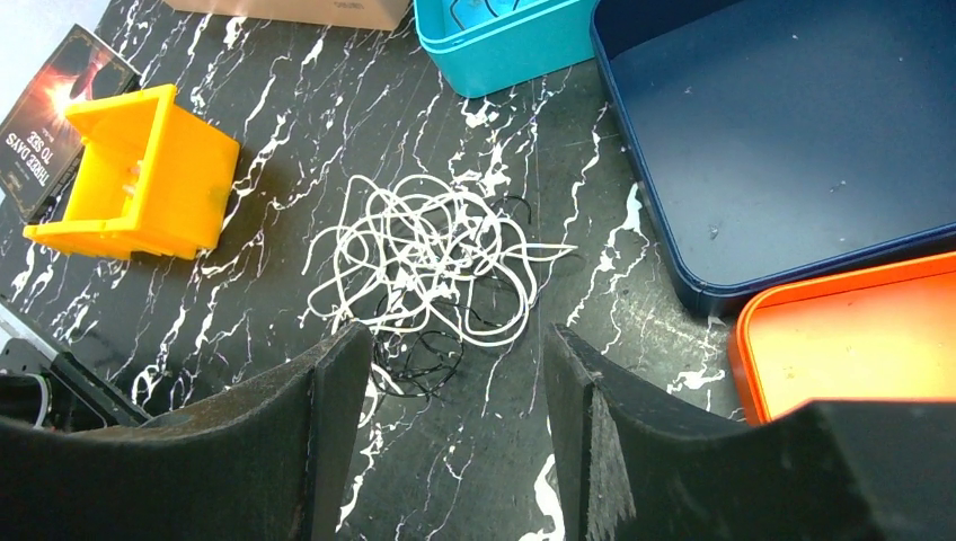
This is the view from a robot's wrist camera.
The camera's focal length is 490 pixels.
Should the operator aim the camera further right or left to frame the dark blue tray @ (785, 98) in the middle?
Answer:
right
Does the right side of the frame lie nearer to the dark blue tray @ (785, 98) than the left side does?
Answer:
yes
